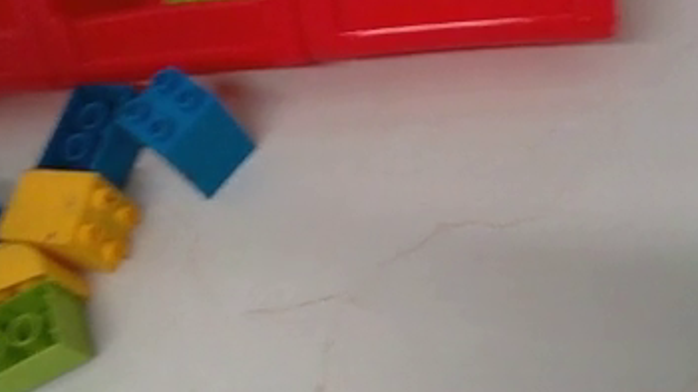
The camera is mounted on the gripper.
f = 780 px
**For a loop over y counting down from height-1 in top-left-origin pixel coordinates, which is reached first, the orange-yellow brick located at (64,213) or the blue brick located at (179,120)? Return JSON.**
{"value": "the orange-yellow brick"}

**A tool is carried from the blue brick located at (179,120) straight over to the orange-yellow brick located at (64,213). Does it head left or right in the picture? Return JSON.**
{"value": "left"}

**If the arm must stay on the far side of the blue brick located at (179,120) from the orange-yellow brick located at (64,213), which side of the blue brick located at (179,120) should it be on, left or right? Return JSON.**
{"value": "right"}

